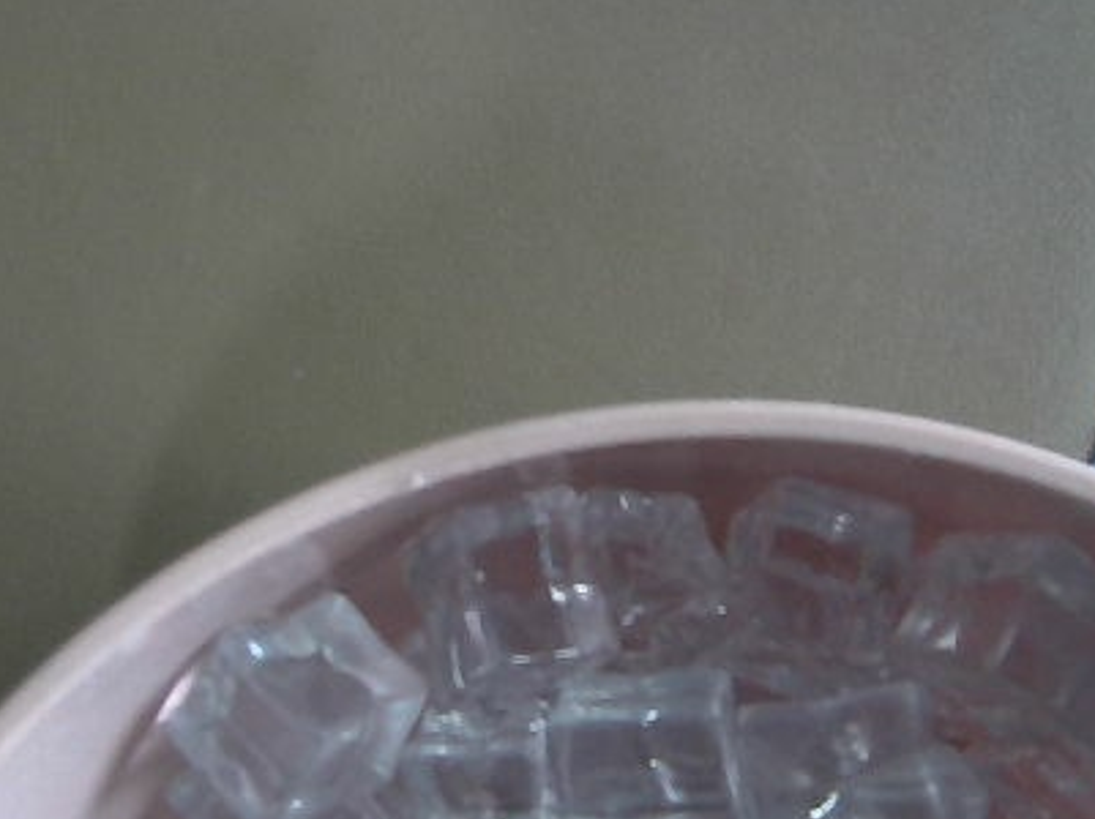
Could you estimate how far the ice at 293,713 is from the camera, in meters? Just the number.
0.164
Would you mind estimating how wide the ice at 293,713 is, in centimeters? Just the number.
2.8
